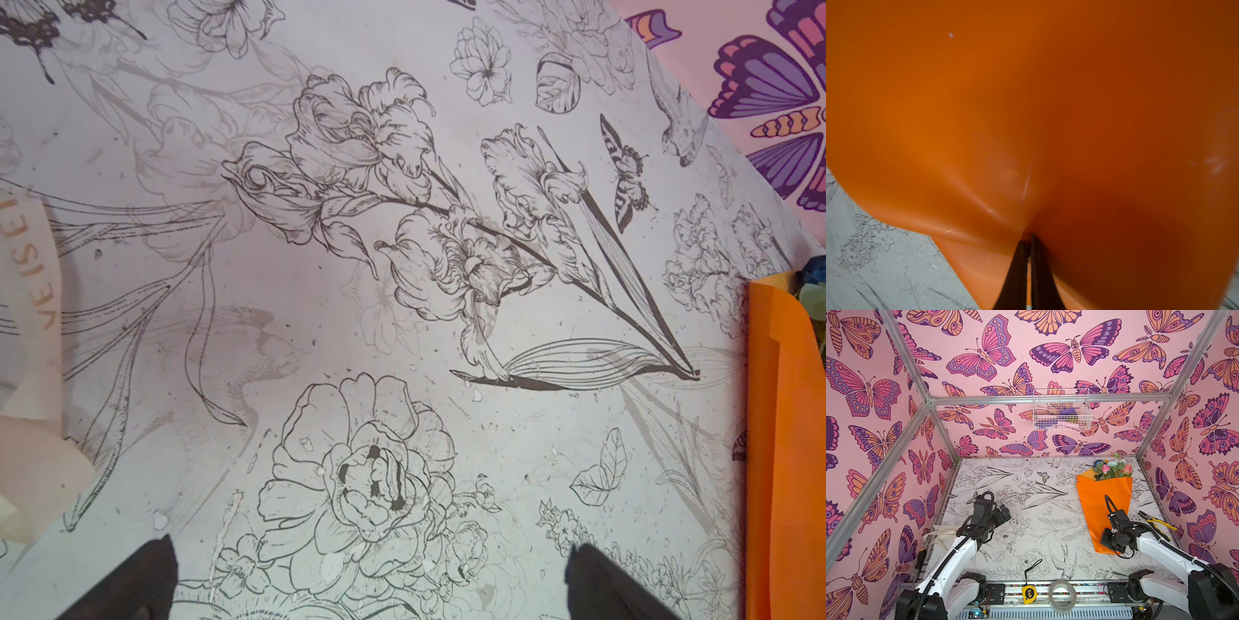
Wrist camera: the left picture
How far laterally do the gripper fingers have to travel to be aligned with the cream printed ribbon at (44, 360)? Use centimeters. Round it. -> left: 12 cm
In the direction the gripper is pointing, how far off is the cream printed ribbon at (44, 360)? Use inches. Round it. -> 3 in
